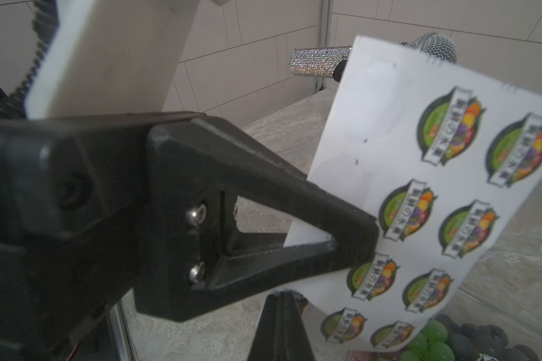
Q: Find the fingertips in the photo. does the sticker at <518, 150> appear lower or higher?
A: Higher.
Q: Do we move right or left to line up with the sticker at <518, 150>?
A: Right.
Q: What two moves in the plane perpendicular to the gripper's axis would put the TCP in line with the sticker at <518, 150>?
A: Right by 7.7 cm, up by 6.2 cm.
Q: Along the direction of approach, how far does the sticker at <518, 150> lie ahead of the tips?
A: 0.6 cm.
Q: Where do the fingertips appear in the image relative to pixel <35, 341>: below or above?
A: Above.
